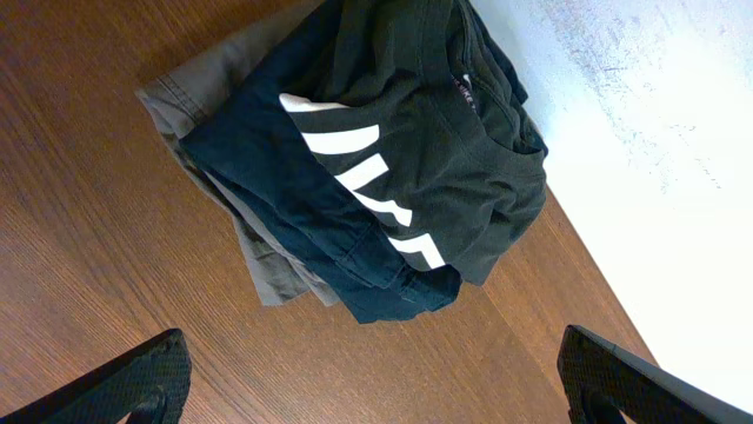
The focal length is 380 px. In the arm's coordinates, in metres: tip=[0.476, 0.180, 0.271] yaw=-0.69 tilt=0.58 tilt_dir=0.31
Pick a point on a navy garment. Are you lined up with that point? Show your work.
Navy garment: pixel (247, 147)
Where the gripper would land: (277, 257)
Error right in the picture ≈ -0.028 m
Error up in the picture ≈ 0.086 m
Picture right, in the arm's axes = (cos(yaw), sin(yaw)) = (cos(-0.69), sin(-0.69)) = (0.771, -0.637)
Picture up, in the arm's axes = (-sin(yaw), cos(yaw)) = (0.637, 0.771)
Move = error right × picture right + error up × picture up = -0.028 × (0.771, -0.637) + 0.086 × (0.637, 0.771) = (0.033, 0.084) m
New position = tip + move = (0.476, 0.180) + (0.033, 0.084) = (0.509, 0.264) m
Length of the move = √(0.033² + 0.084²) = 0.090 m
Lined up (within 0.02 m)? 0.090 ≥ 0.02, so no
